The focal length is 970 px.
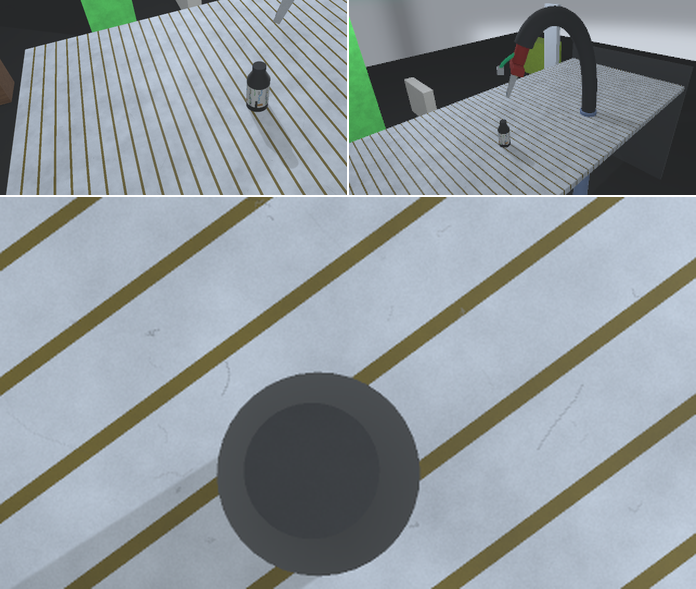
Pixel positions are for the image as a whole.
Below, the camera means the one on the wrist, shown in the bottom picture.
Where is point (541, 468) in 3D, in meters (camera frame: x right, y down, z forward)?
(0.066, 0.026, 0.336)

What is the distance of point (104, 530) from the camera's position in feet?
1.097

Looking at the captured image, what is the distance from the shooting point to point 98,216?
346 mm

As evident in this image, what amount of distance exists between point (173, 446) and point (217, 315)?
49 mm

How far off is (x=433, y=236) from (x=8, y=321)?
0.507 ft

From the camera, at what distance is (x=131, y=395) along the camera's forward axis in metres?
0.339

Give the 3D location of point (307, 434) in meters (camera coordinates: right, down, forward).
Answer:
(-0.009, 0.009, 0.214)

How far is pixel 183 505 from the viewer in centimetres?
33.5

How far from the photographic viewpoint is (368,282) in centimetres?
34.2

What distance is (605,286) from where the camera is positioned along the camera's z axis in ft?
1.121

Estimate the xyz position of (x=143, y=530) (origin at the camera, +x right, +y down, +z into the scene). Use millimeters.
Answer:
(-71, 48, 334)

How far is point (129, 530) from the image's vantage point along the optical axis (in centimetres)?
33.4

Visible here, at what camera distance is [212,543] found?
1.095 feet

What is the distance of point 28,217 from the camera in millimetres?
346
